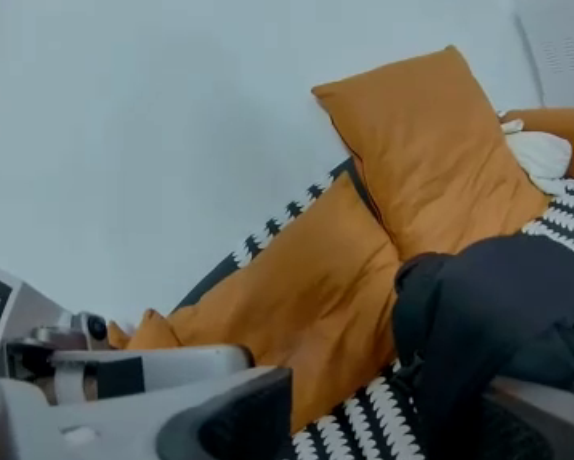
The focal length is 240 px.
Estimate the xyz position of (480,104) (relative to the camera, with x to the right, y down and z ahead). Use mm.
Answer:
(420, -311, 410)

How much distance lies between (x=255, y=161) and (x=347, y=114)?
243 mm

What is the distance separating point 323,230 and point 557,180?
580 mm

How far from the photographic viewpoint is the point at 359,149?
19.84 inches

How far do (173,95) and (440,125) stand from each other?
1.981 feet

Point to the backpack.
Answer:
(529, 298)

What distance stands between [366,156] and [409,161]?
0.095m

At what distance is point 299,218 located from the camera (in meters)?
0.532

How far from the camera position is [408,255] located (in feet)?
1.552

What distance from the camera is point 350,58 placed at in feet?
1.796

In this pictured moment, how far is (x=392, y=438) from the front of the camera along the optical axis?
0.284 m

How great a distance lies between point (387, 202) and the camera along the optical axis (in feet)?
1.606

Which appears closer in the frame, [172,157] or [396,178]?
[396,178]

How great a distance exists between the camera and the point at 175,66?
20.84 inches

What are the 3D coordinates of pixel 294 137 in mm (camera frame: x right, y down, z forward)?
(10, -230, 598)

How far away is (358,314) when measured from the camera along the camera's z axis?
411mm

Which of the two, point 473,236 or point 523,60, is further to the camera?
point 523,60

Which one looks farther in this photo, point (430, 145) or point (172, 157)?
point (172, 157)
